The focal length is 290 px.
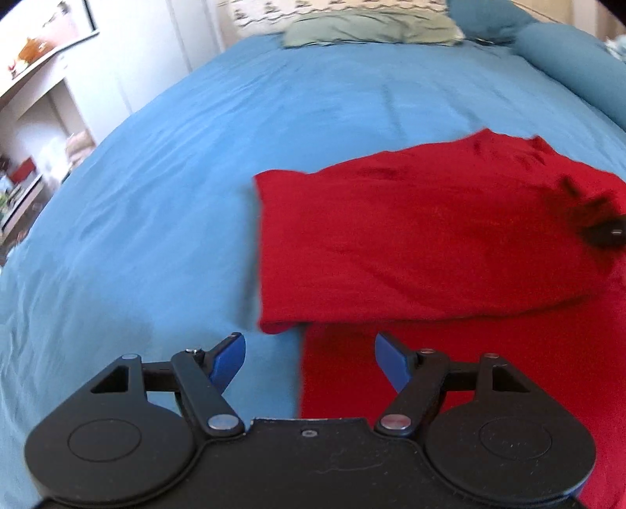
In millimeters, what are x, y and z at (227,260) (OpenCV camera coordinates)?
(-60, -9, 206)

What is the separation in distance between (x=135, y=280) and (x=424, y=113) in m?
0.384

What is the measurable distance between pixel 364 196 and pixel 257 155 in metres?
0.143

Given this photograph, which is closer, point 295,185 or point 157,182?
point 295,185

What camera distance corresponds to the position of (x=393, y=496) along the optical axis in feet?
0.127

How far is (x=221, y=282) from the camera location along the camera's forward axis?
0.195m

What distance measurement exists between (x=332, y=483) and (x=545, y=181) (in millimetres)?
319

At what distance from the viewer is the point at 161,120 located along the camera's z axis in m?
0.426

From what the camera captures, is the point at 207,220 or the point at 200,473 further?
the point at 207,220

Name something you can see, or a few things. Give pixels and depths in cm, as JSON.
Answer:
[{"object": "red garment", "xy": [430, 243], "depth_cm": 18.0}]

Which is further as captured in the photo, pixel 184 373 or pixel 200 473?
pixel 184 373

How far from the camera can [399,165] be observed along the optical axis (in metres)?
0.237

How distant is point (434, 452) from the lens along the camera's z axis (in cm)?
4.9

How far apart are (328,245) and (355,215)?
35 mm

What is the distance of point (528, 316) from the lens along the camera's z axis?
5.71 inches

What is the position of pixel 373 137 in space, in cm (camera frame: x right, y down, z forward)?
(6.9, -14.7, 29.0)

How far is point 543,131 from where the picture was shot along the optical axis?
28.7 centimetres

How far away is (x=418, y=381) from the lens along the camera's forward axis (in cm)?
7.8
